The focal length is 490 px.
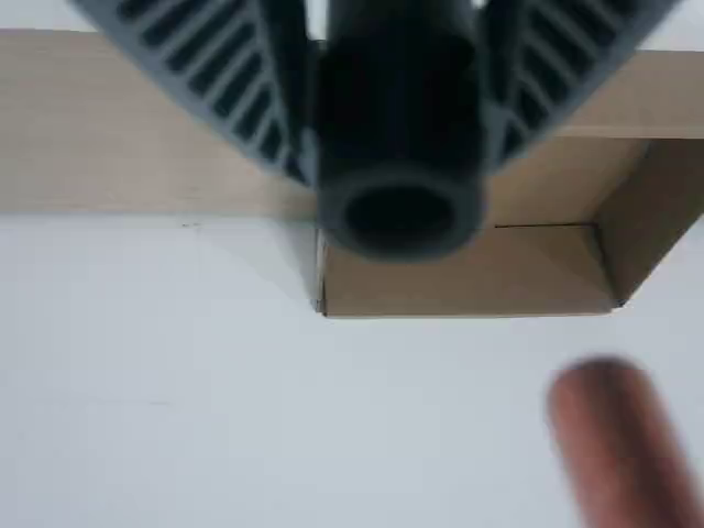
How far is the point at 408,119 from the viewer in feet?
0.267

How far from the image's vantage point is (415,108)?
0.268 ft

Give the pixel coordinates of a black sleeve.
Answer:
(402, 165)
